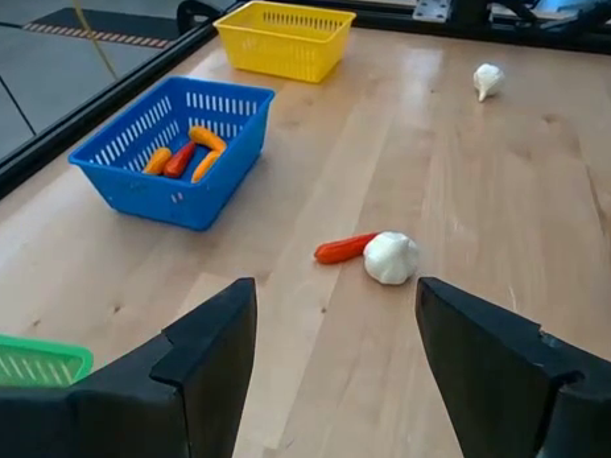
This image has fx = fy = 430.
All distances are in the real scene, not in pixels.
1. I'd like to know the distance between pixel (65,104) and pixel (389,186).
Somewhere around 2.381 meters.
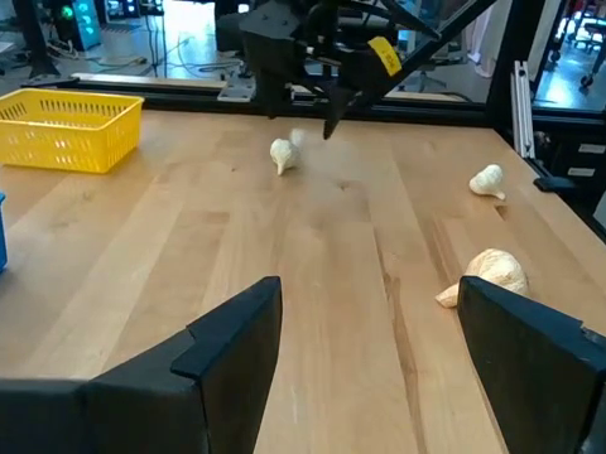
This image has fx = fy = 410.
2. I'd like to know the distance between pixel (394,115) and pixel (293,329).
Somewhere around 0.457 meters.
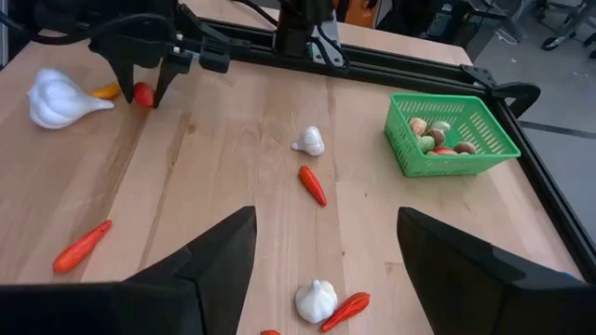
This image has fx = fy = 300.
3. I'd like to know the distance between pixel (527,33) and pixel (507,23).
Somewhere around 0.280 meters.
